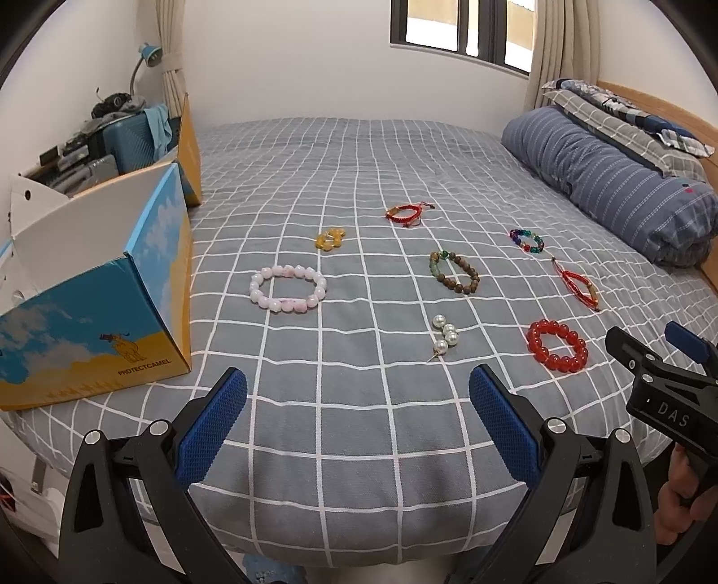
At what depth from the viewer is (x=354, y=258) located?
12.15 inches

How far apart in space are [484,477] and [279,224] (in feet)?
1.209

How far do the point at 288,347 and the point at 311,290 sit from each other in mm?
72

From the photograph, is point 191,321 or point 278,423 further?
point 191,321

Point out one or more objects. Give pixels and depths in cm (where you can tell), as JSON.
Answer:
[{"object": "grey checked bedspread", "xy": [359, 148], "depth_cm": 81.7}, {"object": "open cardboard box", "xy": [96, 310]}, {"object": "pink bead bracelet", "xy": [288, 288]}, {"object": "brown wooden bead bracelet", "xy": [453, 272]}]

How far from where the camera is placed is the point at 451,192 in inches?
21.08

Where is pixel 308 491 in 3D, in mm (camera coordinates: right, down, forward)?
(-30, 120, 136)

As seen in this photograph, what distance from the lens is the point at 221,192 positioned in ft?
1.650

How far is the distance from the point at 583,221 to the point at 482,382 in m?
0.690

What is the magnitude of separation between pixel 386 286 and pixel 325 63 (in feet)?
3.871

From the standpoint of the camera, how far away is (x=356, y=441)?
16.0cm

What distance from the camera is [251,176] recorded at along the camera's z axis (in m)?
0.593

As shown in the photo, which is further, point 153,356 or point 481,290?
point 481,290

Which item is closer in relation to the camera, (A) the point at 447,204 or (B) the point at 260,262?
(B) the point at 260,262

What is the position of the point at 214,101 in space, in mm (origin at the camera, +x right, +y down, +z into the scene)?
(-678, -921, 940)

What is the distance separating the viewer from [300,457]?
151 mm

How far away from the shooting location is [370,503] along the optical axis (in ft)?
0.433

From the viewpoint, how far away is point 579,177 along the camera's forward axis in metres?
0.556
